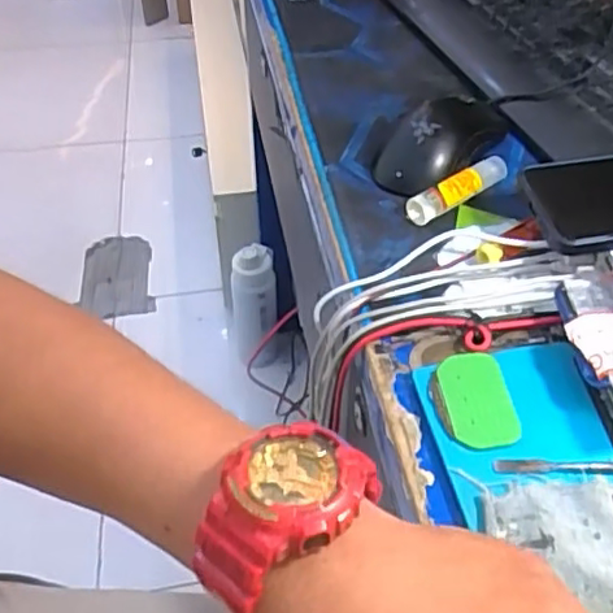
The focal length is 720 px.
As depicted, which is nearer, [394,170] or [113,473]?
[113,473]

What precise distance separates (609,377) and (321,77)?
0.423 metres

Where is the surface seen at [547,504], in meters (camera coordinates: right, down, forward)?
(0.114, 0.092, 0.347)

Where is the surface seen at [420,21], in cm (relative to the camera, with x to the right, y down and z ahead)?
(11.6, -29.3, 70.3)

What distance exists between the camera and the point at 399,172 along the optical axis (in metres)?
0.524

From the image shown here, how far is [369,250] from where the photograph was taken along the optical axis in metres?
0.487

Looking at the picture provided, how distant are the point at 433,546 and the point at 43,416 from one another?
0.534 ft

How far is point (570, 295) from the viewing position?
0.402 metres

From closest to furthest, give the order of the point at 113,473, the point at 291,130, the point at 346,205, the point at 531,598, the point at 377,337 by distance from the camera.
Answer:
the point at 531,598 < the point at 113,473 < the point at 377,337 < the point at 346,205 < the point at 291,130

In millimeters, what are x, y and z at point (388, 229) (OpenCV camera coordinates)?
(58, -55, 503)

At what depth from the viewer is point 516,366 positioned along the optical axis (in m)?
0.409

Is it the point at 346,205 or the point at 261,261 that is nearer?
the point at 346,205

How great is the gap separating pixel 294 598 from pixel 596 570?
0.148 m

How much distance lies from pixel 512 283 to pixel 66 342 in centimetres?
26.4

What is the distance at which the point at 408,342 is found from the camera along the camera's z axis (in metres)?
0.429

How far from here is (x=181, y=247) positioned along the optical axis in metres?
2.190

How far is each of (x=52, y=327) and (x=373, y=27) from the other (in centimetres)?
54.1

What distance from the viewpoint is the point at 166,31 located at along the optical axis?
273.1cm

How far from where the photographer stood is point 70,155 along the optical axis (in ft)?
7.043

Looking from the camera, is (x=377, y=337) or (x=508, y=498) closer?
(x=508, y=498)

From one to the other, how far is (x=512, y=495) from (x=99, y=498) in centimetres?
18.7

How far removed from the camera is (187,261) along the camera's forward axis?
218.8 centimetres

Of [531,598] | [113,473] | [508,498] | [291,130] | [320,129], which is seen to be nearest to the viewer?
[531,598]
